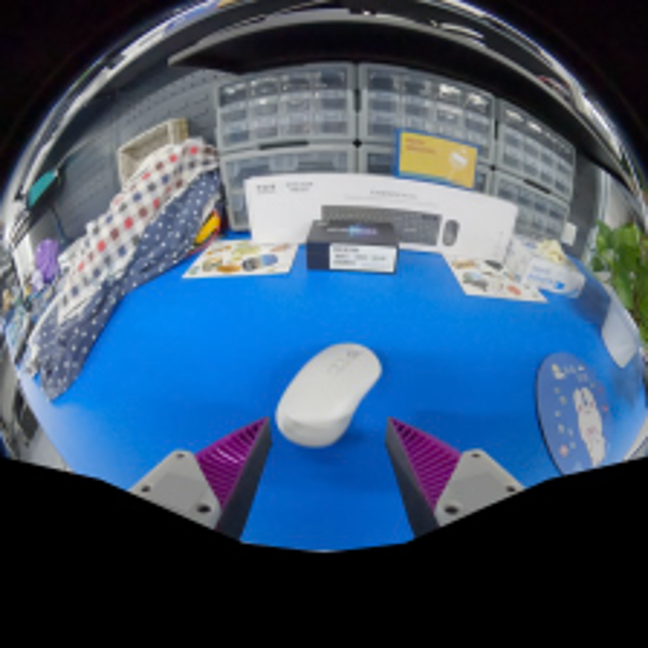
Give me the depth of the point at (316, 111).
About 0.34 m
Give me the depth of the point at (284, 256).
About 0.44 m
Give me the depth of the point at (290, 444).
About 0.20 m
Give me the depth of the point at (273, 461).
About 0.19 m
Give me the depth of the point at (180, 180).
About 0.43 m
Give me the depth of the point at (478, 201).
About 0.36 m
